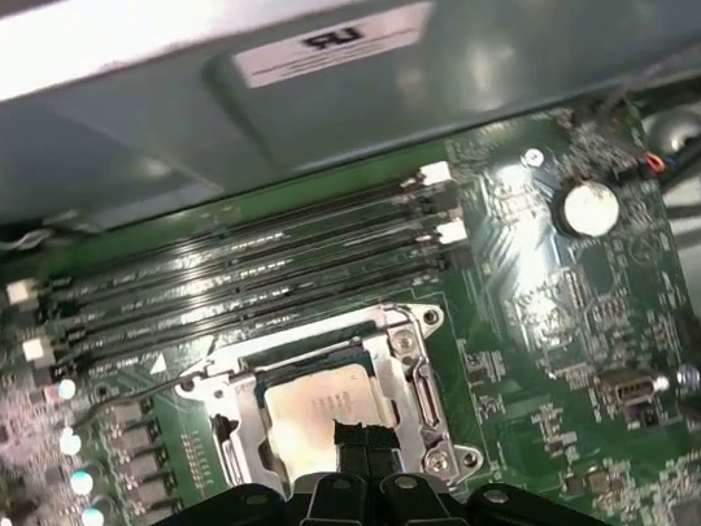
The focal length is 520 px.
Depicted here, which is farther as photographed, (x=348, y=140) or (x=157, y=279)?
(x=157, y=279)

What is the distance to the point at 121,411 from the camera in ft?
0.605

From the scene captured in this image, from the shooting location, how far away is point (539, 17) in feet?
0.313

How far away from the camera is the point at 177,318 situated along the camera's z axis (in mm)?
191

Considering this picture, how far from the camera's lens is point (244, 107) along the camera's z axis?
0.098 m

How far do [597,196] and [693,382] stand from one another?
80 millimetres

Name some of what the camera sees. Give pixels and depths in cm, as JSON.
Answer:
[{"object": "cpu", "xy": [310, 404], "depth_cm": 18.6}, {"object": "motherboard", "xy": [543, 298], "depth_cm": 19.6}]

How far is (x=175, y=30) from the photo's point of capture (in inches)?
2.53

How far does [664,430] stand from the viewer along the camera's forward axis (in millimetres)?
199

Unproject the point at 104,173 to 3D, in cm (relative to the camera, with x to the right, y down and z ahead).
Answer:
(-5.9, -2.1, 12.0)

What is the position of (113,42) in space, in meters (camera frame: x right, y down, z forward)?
(-0.030, -0.028, 0.064)

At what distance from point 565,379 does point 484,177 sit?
82 millimetres

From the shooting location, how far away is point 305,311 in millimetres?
191

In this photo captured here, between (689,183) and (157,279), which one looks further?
(689,183)

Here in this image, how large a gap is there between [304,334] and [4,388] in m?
0.116

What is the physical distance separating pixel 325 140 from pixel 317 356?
0.081 m

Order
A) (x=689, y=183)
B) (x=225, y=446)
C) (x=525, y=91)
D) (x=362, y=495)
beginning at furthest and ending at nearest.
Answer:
(x=689, y=183)
(x=225, y=446)
(x=525, y=91)
(x=362, y=495)

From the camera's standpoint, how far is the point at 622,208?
19.5cm
